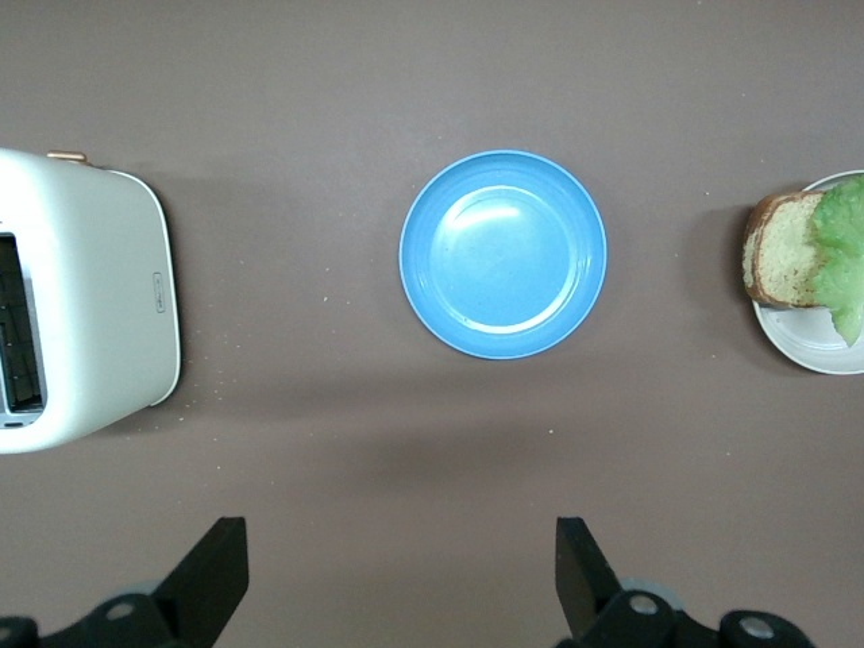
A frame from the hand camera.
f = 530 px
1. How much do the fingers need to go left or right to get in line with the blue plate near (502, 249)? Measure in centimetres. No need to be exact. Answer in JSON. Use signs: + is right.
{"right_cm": 7}
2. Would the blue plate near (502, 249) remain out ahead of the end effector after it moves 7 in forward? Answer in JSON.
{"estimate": true}
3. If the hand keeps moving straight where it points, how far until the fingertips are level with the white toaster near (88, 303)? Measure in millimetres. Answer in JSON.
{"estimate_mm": 229}
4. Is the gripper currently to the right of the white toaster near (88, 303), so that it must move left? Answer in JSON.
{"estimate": true}
